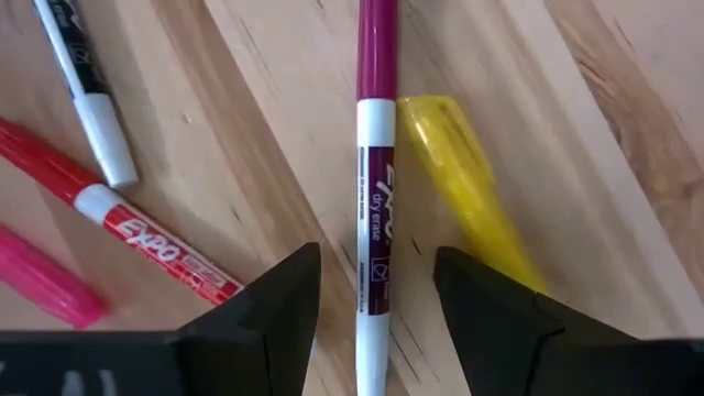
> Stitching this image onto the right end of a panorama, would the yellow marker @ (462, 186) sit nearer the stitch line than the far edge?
no
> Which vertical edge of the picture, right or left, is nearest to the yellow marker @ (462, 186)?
right
